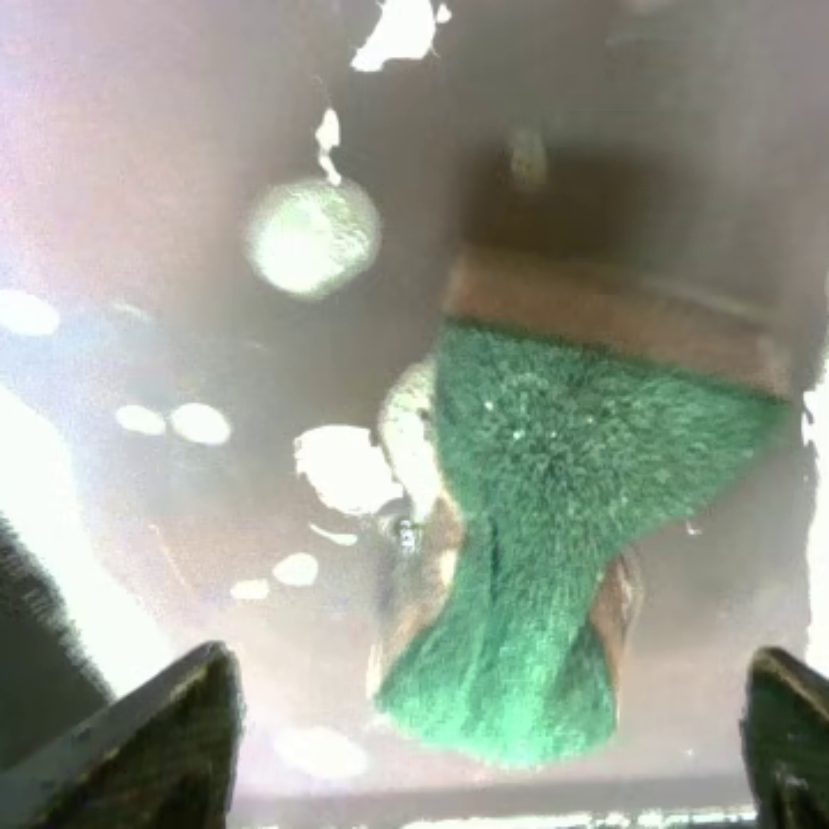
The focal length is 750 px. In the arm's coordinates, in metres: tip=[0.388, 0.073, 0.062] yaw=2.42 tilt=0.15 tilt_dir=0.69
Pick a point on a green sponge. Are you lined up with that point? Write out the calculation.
Green sponge: pixel (595, 438)
Where the gripper would land: (493, 508)
Gap right in the image ≈ 0.016 m
Gap up in the image ≈ 0.014 m
Image right, in the arm's axes = (cos(yaw), sin(yaw)) = (cos(2.42), sin(2.42)) = (-0.751, 0.661)
Image up, in the arm's axes = (-sin(yaw), cos(yaw)) = (-0.661, -0.751)
Move = gap right × image right + gap up × image up = 0.016 × (-0.751, 0.661) + 0.014 × (-0.661, -0.751) = (-0.021, 0.000) m
Target = tip + move = (0.388, 0.073) + (-0.021, 0.000) = (0.367, 0.073) m
Length of the move = √((-0.021)² + 0.000²) = 0.021 m
Lined up (within 0.02 m)? 0.021 ≥ 0.02, so no
